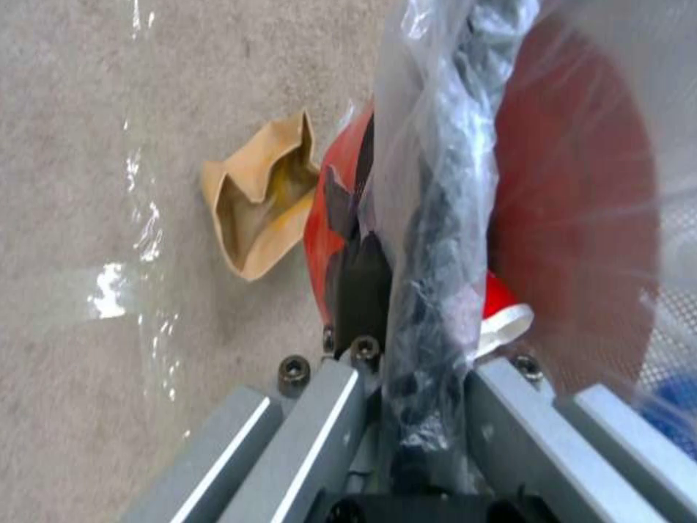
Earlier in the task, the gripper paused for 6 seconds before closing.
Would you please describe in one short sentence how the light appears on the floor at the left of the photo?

Bright, glossy reflections shine on the floor at the left.

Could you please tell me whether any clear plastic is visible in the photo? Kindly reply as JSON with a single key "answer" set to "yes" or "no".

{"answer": "yes"}

How far into the scene is the point at (449, 408), counting from the camera?

8.9 cm or so.

Give me the direct distance from the spot at (258, 194) to the point at (146, 285).

14.4 cm

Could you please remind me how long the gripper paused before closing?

The gripper paused for 6 seconds before closing.

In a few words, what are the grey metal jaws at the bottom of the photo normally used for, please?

Gripping and picking up objects

